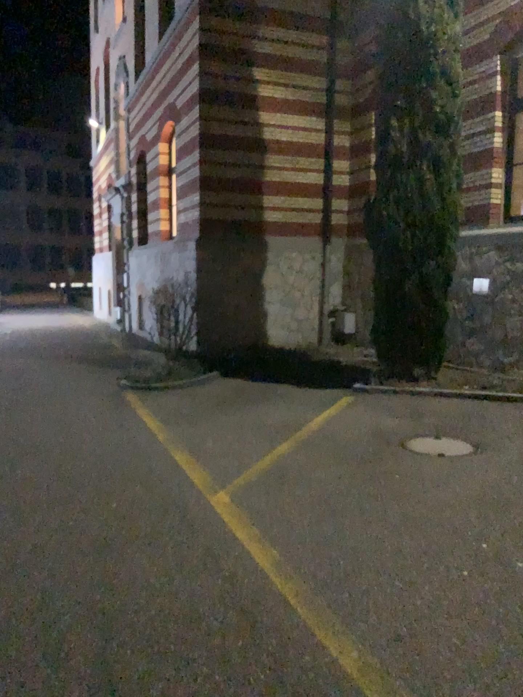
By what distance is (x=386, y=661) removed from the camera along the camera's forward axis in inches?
92.4

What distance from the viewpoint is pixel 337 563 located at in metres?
3.15

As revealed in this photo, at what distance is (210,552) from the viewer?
10.9 ft

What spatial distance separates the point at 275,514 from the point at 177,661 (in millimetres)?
1505

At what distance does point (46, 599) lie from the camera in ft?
9.53

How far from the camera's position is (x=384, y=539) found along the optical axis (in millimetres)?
3432

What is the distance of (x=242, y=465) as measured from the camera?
480 centimetres

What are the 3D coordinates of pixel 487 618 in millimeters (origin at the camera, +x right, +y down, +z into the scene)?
(1021, 1246, 2629)

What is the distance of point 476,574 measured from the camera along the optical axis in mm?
3008

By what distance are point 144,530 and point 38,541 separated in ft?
2.06

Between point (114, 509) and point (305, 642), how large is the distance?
1940 millimetres

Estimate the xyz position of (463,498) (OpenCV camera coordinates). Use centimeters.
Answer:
(140, 109, 403)

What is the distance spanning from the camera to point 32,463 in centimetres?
491

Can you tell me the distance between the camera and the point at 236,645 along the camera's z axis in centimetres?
249

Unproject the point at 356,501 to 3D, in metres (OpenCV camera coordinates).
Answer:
(0.67, 1.11, 4.04)
